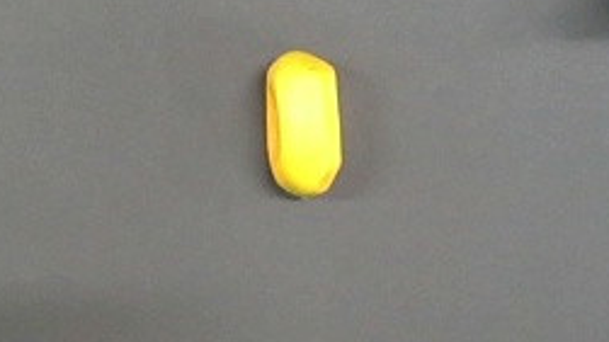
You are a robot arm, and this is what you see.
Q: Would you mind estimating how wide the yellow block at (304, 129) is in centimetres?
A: 4.1 cm
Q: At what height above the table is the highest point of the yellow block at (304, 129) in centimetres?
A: 4.7 cm
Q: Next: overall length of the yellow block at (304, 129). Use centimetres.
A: 8.0 cm
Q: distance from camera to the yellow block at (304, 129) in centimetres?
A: 51.7 cm
